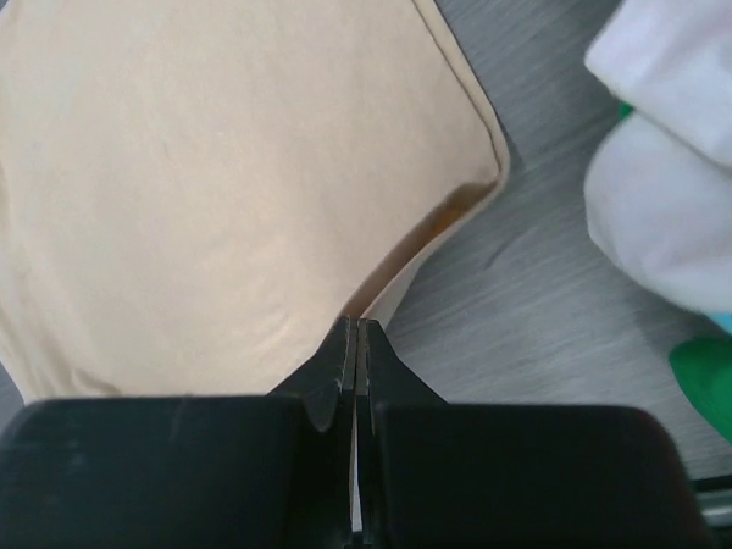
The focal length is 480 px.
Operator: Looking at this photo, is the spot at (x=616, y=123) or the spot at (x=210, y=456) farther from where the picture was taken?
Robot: the spot at (x=616, y=123)
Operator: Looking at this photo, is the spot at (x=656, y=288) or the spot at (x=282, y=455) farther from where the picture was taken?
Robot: the spot at (x=656, y=288)
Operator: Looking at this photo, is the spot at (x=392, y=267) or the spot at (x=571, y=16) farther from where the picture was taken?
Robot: the spot at (x=392, y=267)
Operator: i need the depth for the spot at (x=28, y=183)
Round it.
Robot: approx. 45cm
